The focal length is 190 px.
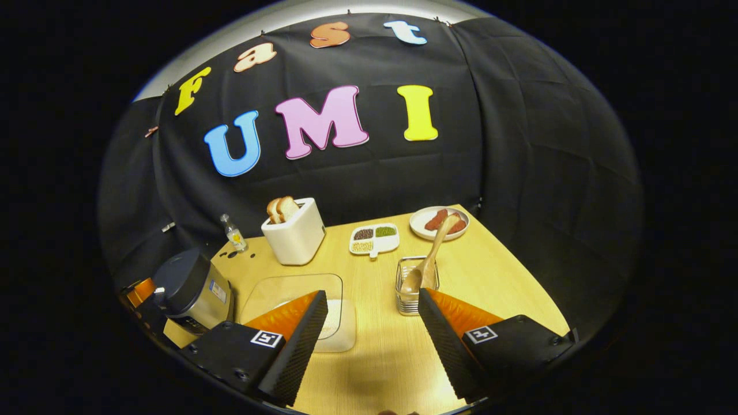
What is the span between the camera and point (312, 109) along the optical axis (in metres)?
0.626

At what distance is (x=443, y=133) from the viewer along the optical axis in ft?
2.439

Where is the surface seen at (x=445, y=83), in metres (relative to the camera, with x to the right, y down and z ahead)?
(0.367, -0.709, 0.627)

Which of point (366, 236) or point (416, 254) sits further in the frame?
point (366, 236)

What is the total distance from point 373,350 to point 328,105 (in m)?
0.887

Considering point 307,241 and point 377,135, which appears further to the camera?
point 377,135

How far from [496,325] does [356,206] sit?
0.792 m

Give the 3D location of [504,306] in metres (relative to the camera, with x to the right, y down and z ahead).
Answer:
(0.274, 0.219, 0.252)

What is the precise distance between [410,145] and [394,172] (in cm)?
15.9

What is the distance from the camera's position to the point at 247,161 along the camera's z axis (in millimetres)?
671

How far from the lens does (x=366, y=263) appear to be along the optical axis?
0.505 meters

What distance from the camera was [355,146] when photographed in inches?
28.50

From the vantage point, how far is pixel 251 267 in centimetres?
54.6

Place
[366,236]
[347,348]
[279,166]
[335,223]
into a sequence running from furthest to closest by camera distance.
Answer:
[335,223], [279,166], [366,236], [347,348]

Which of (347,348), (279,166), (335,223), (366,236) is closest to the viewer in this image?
(347,348)

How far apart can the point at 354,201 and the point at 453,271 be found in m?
0.551

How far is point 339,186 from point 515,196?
2.793 ft

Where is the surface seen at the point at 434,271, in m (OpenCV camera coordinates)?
(0.116, 0.121, 0.306)

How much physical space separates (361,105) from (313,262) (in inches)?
27.83

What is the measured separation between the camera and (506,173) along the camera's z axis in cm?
71.4

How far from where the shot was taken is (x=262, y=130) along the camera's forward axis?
2.055 feet

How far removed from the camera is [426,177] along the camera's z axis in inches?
32.49
